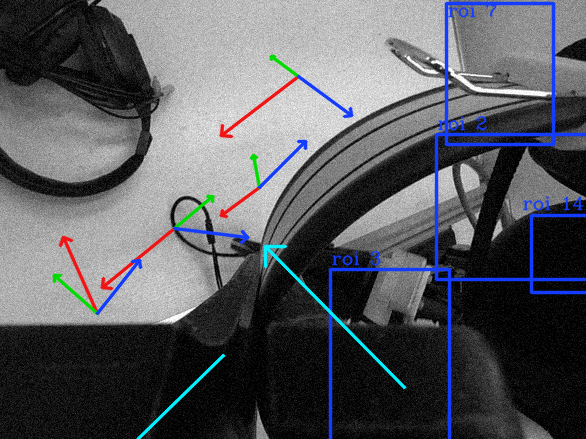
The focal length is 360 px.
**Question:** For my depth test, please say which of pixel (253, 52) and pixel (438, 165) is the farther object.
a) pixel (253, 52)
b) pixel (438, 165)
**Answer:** a)

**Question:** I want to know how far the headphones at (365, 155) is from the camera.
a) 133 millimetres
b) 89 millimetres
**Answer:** b)

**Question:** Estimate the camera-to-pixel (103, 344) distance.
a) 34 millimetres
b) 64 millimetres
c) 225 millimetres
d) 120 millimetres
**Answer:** a)

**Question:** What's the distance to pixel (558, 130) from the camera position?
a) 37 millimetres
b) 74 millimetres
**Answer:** b)

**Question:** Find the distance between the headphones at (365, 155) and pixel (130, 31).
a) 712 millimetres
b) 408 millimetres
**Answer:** b)

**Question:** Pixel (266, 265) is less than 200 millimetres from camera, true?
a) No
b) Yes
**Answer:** b)

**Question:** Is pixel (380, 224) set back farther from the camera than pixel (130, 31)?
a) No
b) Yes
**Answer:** b)

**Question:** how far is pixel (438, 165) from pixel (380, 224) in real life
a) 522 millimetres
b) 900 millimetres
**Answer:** a)

